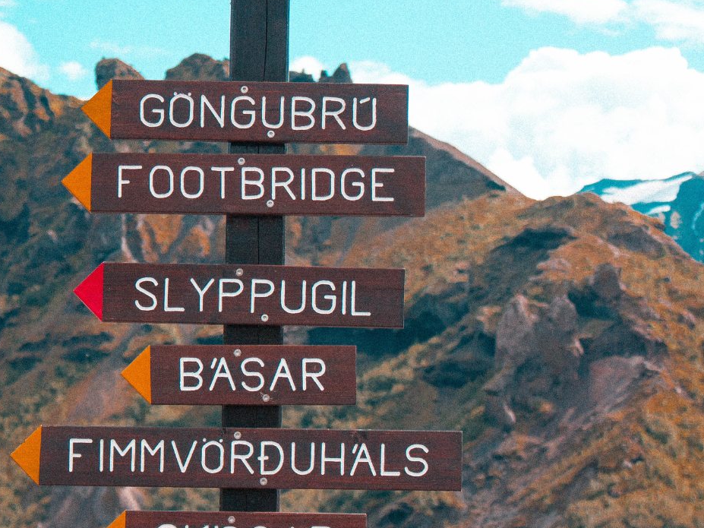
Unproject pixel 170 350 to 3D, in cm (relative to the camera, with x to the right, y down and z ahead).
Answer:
(-130, 62, 742)

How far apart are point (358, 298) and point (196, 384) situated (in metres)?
1.33

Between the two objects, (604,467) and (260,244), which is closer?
(260,244)

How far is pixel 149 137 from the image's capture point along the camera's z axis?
8132 mm

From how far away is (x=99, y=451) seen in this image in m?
7.27

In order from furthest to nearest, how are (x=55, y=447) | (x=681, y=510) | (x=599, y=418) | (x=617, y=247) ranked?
(x=617, y=247) → (x=599, y=418) → (x=681, y=510) → (x=55, y=447)

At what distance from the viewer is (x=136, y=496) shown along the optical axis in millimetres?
62638

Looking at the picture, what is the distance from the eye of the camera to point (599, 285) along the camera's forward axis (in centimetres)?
6441

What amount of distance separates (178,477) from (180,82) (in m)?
2.91

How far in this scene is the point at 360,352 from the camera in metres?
79.4

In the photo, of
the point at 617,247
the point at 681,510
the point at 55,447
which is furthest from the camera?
the point at 617,247

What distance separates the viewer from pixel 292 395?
741 cm

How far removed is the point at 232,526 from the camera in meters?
7.33

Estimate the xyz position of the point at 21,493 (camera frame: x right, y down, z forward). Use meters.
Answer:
(-22.65, 15.77, 69.94)

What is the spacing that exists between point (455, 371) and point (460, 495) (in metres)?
12.3

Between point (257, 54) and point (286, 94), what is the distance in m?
0.44

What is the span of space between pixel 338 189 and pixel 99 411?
6960cm

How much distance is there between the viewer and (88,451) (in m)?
7.25

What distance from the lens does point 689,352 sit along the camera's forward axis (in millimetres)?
60542

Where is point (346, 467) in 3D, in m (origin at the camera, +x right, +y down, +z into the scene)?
(-0.04, 1.44, 7.42)

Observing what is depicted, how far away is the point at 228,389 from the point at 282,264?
1.00m

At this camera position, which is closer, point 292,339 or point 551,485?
point 551,485
